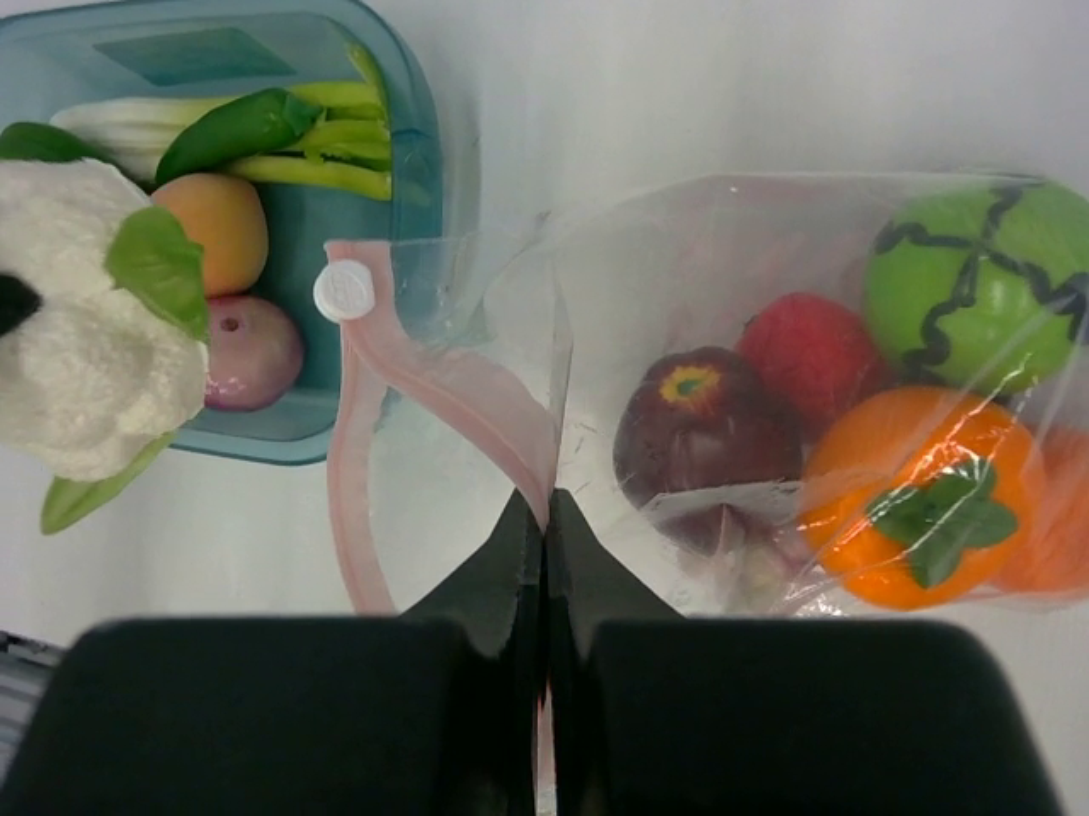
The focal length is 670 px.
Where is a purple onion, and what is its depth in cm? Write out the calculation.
Pixel: (256, 356)
Opposite edges: (252, 410), (258, 298)
Size in the image = √((258 - 252)² + (410 - 298)²) = 112 px
Actual size ≈ 7.1 cm
Depth = focal length × actual size / size in the image = 670 × 7.1 / 112 = 42.5 cm
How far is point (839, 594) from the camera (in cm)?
29.7
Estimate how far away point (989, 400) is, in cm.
27.3
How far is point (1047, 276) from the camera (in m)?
0.273
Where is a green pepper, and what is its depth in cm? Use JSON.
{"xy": [269, 119], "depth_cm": 37.8}
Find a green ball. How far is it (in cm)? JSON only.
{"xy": [977, 272], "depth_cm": 27.6}
